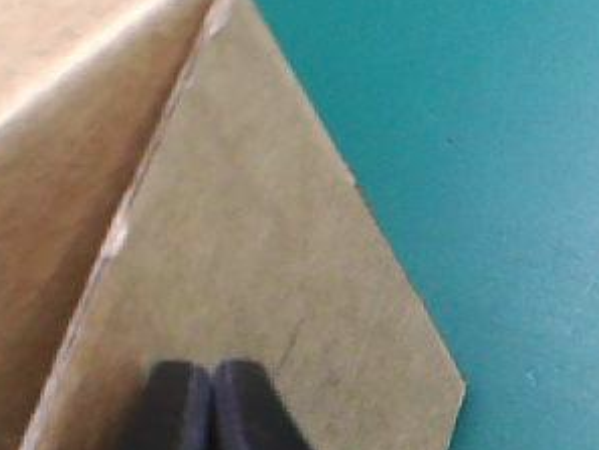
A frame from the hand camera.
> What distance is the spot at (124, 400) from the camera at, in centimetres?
It's about 12 centimetres away.
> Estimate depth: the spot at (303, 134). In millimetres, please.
It's roughly 141 millimetres from the lens.
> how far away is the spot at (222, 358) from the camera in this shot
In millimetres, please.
Maybe 137 millimetres.
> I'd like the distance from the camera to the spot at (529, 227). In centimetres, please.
Somewhere near 29 centimetres.
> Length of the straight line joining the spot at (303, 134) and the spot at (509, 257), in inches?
~7 inches
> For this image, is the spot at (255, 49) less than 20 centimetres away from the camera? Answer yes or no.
Yes
